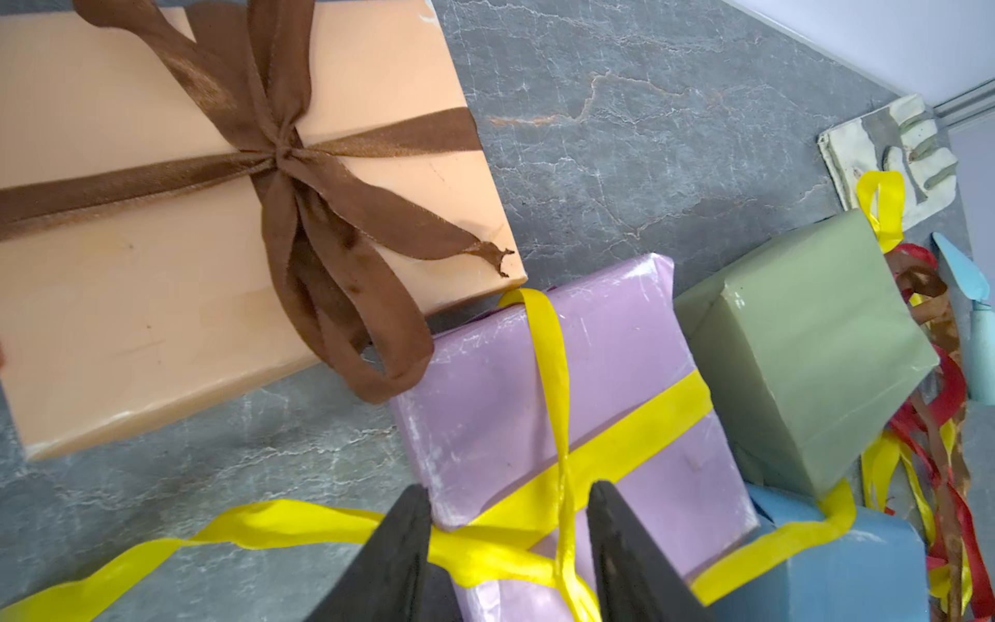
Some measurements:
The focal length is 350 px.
Please say whether the tan-orange box seen at 161,270 lies to the right of the robot's hand.
Answer:
no
Nearest to the fingers out of the tied brown bow seen at 301,178 and the lilac gift box seen at 619,345?
Answer:
the lilac gift box
depth from camera for the yellow ribbon seen at 559,376
Answer in centimetres.
Answer:
about 13.2 centimetres
Could you tell me the side and height adjustment to line the gripper up with the yellow ribbon seen at 559,376? Answer in centimetres.
Answer:
right by 2.2 centimetres / up by 0.6 centimetres
Along the tool's pointing axis, how far past the tip is the tan-orange box seen at 161,270? Answer in centimetres.
Answer:
about 4.4 centimetres
Quick one: in the hand's frame, is the tan-orange box seen at 161,270 up or down from the tool line, and how far? Answer in centimetres.
Answer:
up by 4.7 centimetres
